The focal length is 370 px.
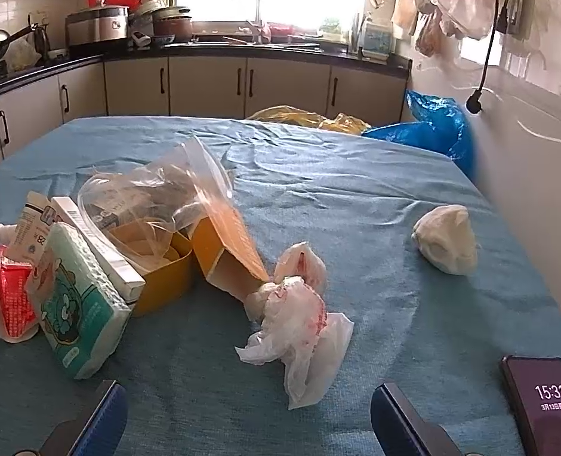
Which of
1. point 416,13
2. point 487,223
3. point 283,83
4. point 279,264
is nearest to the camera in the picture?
point 279,264

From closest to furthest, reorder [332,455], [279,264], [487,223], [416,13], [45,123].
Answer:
[332,455]
[279,264]
[487,223]
[416,13]
[45,123]

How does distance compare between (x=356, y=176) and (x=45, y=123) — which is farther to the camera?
(x=45, y=123)

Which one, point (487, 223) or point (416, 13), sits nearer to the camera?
point (487, 223)

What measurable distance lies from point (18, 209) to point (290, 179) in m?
0.303

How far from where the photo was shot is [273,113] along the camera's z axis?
3.587 ft

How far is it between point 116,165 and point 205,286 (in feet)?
0.853

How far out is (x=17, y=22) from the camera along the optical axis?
138.8 cm

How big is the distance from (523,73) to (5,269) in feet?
2.603

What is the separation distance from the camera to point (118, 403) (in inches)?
3.65

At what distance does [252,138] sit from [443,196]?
0.918 ft

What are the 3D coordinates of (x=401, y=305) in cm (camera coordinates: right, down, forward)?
(8.8, 5.4, 25.2)

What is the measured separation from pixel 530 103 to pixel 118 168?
668 mm

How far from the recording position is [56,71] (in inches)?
48.51

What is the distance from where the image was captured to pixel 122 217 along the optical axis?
237mm

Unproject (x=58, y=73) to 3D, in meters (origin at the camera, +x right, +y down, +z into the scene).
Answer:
(-0.900, -0.695, 1.245)

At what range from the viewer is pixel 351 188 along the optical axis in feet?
1.363

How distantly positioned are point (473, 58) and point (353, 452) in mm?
952

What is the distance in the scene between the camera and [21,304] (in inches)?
7.12

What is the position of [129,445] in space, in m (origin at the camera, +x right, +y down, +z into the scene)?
(-0.070, 0.101, 0.139)

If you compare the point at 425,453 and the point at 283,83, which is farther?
the point at 283,83

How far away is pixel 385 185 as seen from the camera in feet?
1.440

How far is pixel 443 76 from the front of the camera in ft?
3.298
